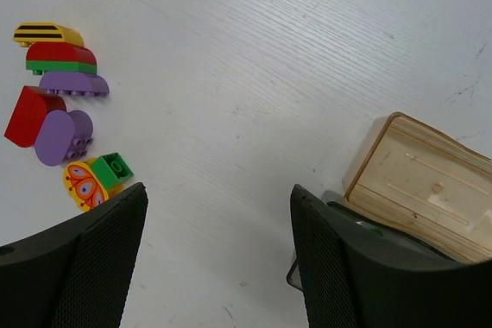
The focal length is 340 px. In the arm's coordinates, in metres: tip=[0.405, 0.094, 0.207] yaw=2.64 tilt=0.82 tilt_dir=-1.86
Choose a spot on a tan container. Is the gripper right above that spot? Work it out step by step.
Tan container: at (425, 192)
Spot straight below the gripper: (268, 154)
Gap right in the image ~ 0.145 m
Gap up in the image ~ -0.031 m
Image right, in the arm's axes = (cos(yaw), sin(yaw)) = (cos(2.64), sin(2.64)) = (-0.877, 0.481)
Image up, in the arm's axes = (-sin(yaw), cos(yaw)) = (-0.481, -0.877)
Move = gap right * image right + gap up * image up = 0.145 * (-0.877, 0.481) + (-0.031) * (-0.481, -0.877) = (-0.112, 0.097) m
Target = tip + move = (0.405, 0.094) + (-0.112, 0.097) = (0.293, 0.191) m
Distance to move = sqrt((-0.112)**2 + 0.097**2) = 0.148 m
Lined up (within 0.02 m)? 0.148 >= 0.02, so no
